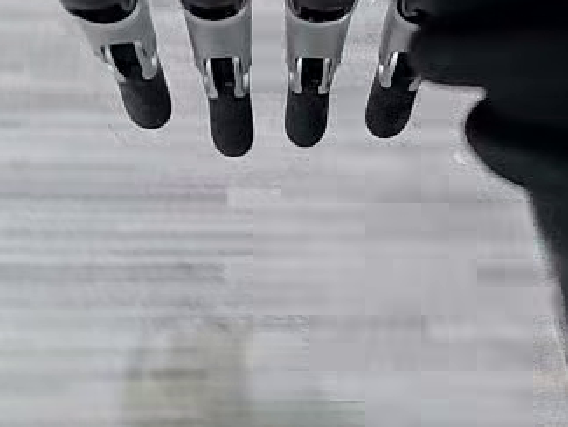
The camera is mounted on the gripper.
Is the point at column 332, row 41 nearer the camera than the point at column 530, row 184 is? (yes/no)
No
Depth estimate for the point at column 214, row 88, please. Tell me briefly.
About 6.7 in.
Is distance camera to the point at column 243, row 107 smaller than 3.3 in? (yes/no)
No
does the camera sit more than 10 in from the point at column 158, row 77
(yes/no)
No
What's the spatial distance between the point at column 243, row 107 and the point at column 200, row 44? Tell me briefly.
About 1.4 in apart.
